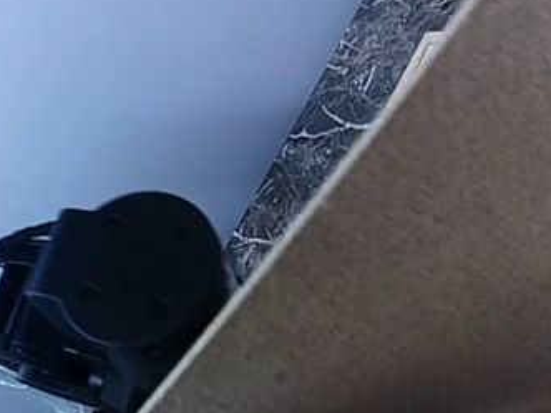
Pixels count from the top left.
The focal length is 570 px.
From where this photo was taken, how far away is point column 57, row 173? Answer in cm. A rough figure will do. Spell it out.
Seventy-four centimetres
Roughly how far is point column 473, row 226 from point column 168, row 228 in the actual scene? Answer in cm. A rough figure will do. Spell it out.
Twelve centimetres
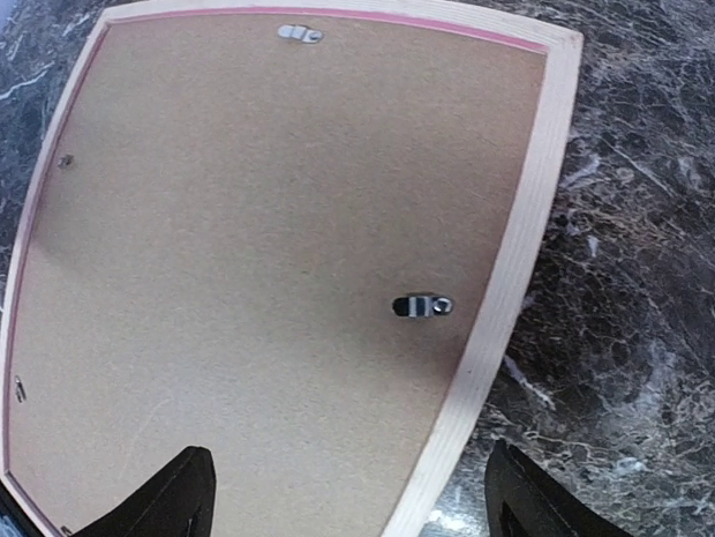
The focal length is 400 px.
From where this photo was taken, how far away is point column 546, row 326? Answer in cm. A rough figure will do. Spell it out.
Fifteen centimetres
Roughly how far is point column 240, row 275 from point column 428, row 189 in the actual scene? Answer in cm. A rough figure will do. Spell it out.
Nine centimetres
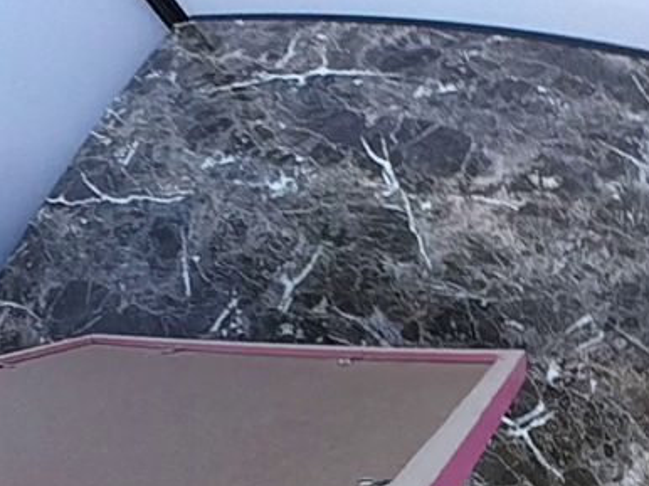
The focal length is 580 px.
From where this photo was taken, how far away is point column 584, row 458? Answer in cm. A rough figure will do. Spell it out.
Thirty-four centimetres
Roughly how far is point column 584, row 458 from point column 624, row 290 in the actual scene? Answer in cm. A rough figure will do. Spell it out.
Thirteen centimetres
